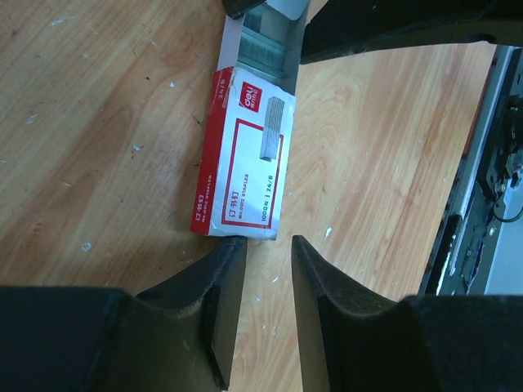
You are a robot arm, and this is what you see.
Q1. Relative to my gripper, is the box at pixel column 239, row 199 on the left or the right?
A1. left

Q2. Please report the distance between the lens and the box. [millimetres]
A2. 131 mm

